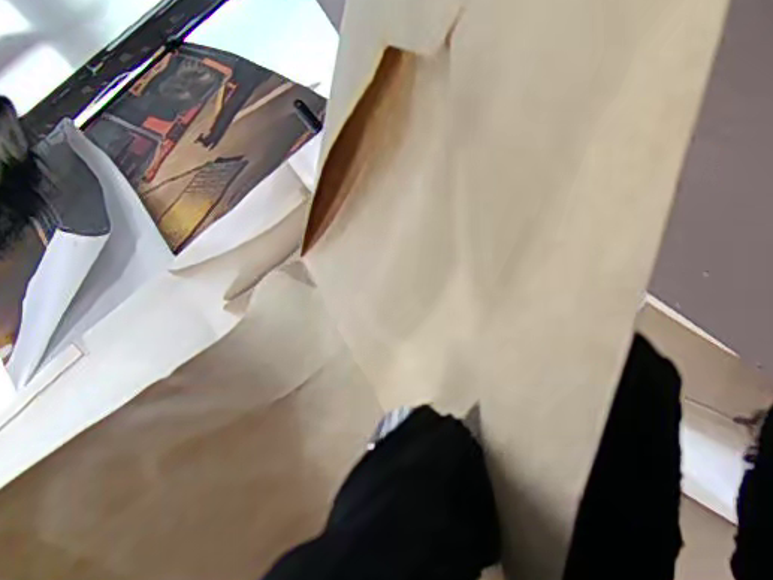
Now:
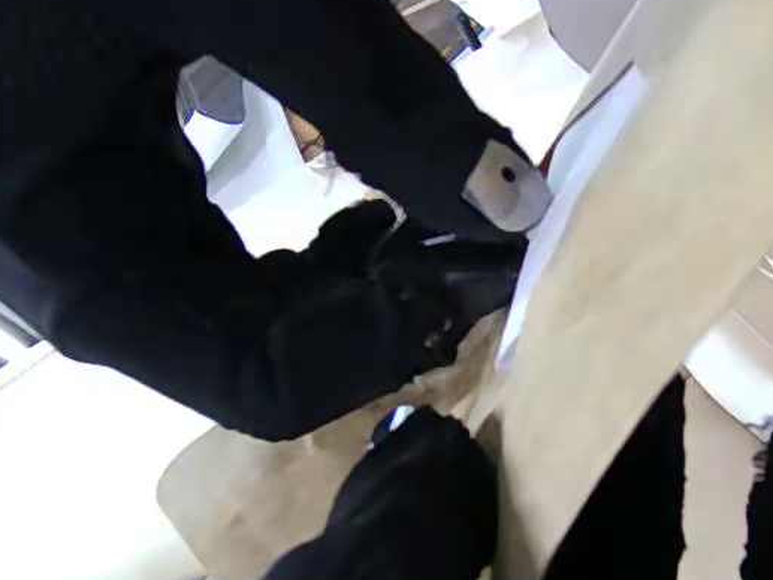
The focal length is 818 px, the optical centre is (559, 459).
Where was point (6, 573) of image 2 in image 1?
out of view
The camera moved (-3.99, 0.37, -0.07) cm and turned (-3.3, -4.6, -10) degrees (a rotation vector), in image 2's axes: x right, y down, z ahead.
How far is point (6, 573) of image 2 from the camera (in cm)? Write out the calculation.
Match in image 1: out of view, so can't triangulate
Depth by eye: about 89.1 cm
